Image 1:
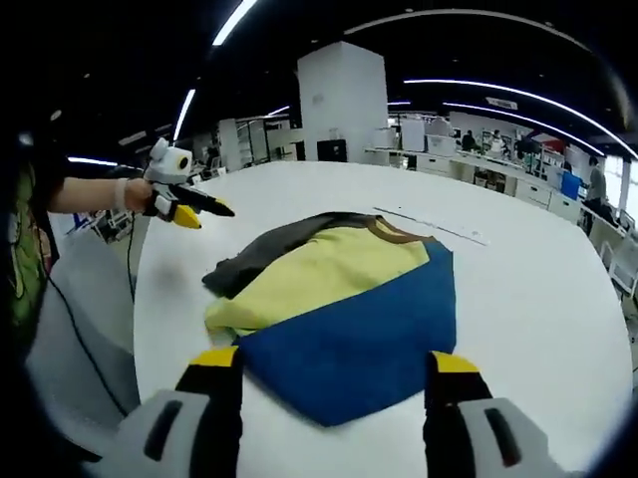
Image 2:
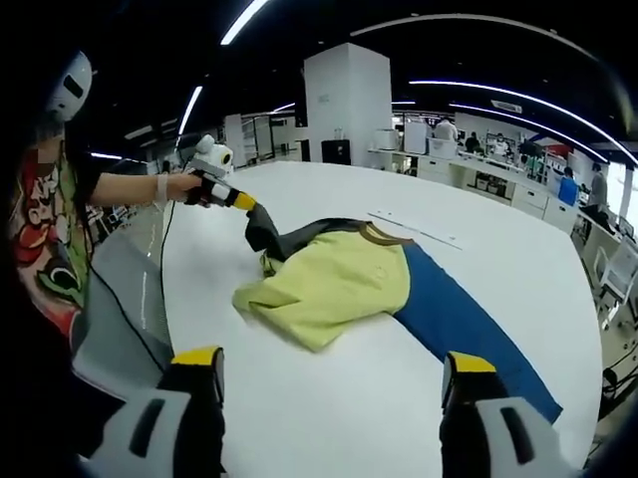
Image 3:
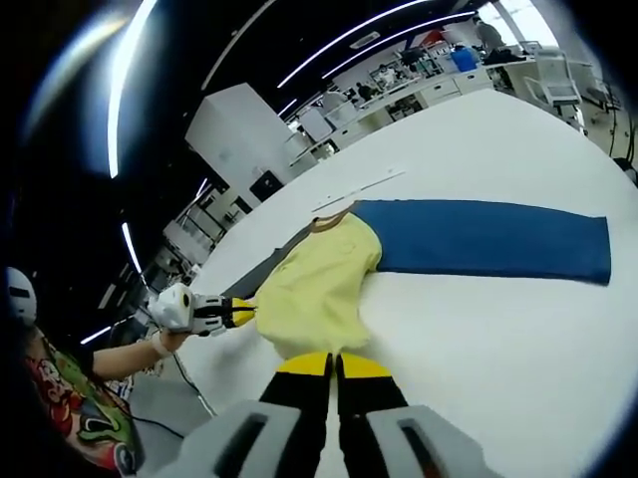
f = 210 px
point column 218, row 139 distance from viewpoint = 2.5 m
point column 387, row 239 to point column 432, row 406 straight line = 0.2 m
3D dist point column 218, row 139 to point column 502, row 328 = 3.5 m
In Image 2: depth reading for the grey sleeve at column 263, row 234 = 0.4 m
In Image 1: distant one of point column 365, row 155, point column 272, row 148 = Point column 272, row 148
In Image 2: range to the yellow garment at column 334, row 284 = 0.3 m
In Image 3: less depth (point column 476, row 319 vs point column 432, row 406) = Point column 432, row 406
